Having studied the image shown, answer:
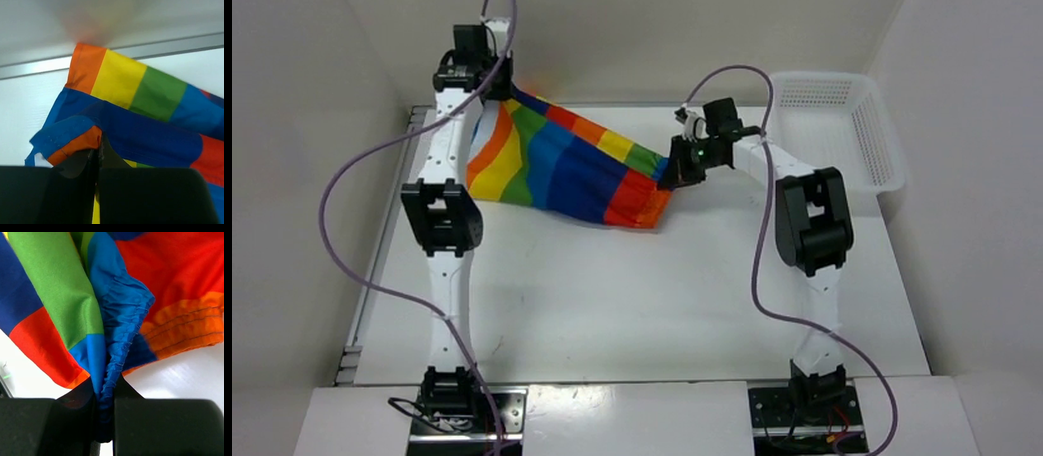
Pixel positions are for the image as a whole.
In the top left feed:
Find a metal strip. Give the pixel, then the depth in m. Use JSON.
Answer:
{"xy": [13, 72], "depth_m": 0.311}

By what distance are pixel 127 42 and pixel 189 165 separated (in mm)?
215

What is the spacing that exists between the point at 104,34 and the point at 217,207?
0.996 feet

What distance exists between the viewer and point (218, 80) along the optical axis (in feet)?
1.043

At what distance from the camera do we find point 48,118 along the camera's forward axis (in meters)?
0.287

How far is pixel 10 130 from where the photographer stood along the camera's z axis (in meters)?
0.305

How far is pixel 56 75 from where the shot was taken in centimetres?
31.2

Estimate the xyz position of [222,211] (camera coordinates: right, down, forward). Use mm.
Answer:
(164, 147, 273)

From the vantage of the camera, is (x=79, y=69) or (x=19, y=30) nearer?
(x=19, y=30)

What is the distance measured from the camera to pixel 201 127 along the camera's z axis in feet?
0.996

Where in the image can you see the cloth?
(143, 112)

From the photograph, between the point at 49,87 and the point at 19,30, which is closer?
the point at 19,30

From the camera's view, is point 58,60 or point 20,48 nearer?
point 20,48

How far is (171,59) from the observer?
0.318m

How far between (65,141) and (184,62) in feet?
0.928

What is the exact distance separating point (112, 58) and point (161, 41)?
0.093 metres

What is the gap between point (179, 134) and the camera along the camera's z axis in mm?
263

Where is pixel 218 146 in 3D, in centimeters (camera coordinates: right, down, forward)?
(15.8, 5.1, 27.3)

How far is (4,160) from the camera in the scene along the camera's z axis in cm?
30.2
